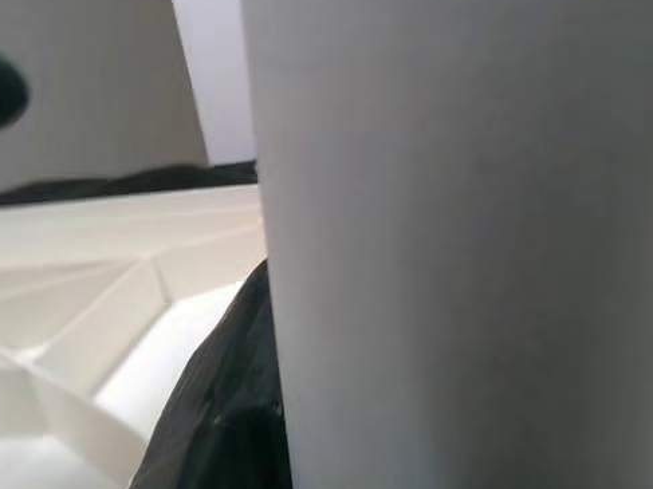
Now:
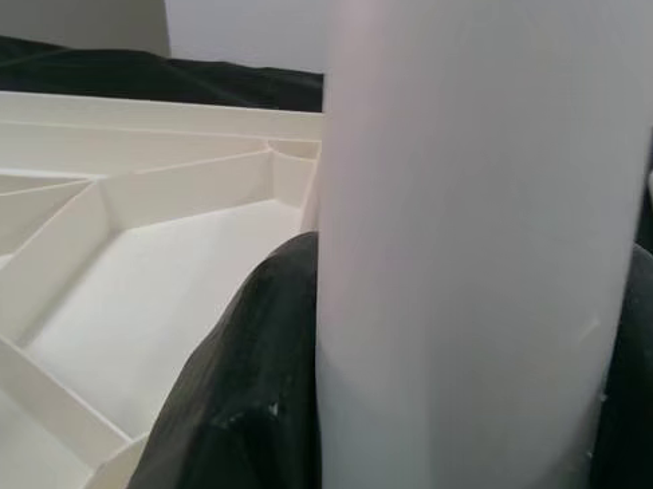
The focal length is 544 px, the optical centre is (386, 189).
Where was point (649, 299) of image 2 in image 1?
on the gripper
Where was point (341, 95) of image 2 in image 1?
moved
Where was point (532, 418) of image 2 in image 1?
out of view
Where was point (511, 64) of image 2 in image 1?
out of view
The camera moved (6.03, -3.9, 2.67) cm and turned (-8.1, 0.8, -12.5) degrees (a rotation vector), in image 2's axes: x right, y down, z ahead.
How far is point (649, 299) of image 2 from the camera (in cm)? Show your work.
In image 1: it moves with the camera, so can't triangulate
Estimated depth ≈ 6.4 cm
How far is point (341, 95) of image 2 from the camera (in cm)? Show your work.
In image 1: it moved, so can't triangulate
Estimated depth ≈ 5.8 cm
